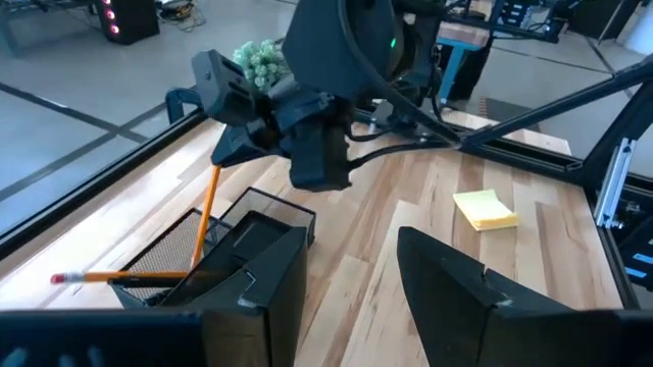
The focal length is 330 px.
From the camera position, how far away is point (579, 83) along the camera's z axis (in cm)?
334.6

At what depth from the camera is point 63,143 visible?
1.947 meters

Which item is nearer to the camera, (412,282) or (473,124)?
(412,282)

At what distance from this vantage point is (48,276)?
1.262 ft

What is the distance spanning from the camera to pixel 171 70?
2836 mm

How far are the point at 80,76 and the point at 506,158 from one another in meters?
3.129

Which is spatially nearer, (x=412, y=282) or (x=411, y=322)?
(x=412, y=282)

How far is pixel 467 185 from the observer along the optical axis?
599mm

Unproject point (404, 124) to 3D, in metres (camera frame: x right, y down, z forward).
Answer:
(0.158, -0.128, 0.689)

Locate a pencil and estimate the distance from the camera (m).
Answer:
(207,208), 0.337 m

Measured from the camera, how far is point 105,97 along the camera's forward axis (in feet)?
7.833

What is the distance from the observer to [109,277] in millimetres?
278

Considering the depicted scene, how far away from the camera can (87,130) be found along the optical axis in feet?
6.775

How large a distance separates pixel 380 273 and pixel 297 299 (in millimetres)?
369

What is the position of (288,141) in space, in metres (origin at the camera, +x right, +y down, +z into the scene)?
(-0.031, -0.035, 0.258)

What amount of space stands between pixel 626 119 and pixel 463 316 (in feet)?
2.229

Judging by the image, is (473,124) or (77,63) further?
(77,63)

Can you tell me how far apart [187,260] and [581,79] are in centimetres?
434.6
